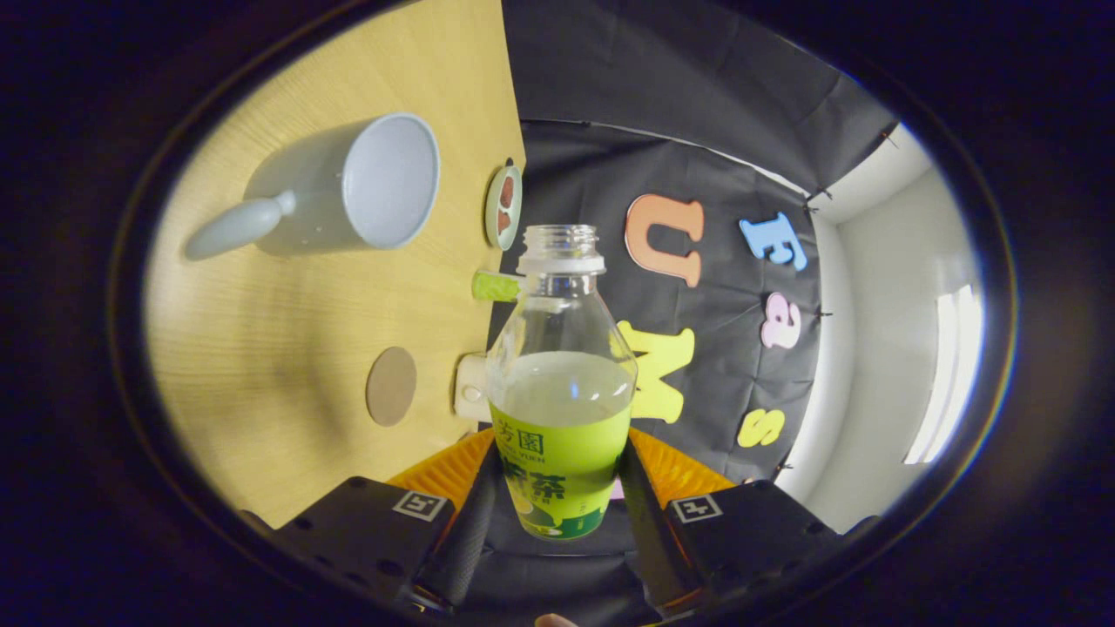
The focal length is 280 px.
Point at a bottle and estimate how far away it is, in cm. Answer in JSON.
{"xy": [559, 355], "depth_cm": 9.8}
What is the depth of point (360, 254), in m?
0.22
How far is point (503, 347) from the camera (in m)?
0.11
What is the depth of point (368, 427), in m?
0.26
